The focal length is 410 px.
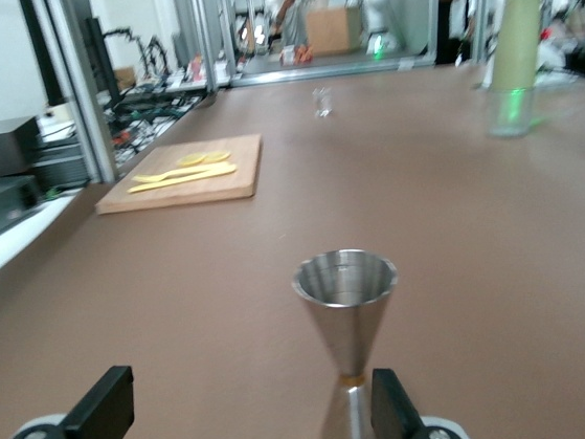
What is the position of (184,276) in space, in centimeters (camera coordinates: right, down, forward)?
(-11.5, 6.0, 42.7)

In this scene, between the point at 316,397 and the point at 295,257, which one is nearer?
the point at 316,397

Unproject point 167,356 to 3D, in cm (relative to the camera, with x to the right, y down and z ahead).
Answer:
(-9.9, 10.9, 31.8)

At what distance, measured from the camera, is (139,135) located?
3.563ft

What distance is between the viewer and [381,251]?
0.431 m

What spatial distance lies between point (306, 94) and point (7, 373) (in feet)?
4.465

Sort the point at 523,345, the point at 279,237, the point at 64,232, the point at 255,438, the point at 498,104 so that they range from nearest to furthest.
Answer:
1. the point at 255,438
2. the point at 523,345
3. the point at 279,237
4. the point at 64,232
5. the point at 498,104

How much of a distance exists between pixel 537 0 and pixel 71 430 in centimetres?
82.9

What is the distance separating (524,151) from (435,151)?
0.137m

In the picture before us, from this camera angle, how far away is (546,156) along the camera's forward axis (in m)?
0.639

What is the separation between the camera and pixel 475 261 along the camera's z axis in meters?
0.398

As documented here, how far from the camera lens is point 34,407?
0.284m

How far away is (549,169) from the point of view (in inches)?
23.35

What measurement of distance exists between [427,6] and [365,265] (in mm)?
2593

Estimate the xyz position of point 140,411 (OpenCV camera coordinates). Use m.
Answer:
(-0.104, 0.131, 0.272)

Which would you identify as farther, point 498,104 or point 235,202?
point 498,104

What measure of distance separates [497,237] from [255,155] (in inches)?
17.59

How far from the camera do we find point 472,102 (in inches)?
41.79

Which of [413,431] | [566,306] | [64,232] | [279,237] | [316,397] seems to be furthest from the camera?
[64,232]

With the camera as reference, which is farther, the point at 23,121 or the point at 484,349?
the point at 23,121

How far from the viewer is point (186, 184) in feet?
2.095

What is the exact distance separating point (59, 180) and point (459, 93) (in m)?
1.065

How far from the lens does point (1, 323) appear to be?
0.380 metres
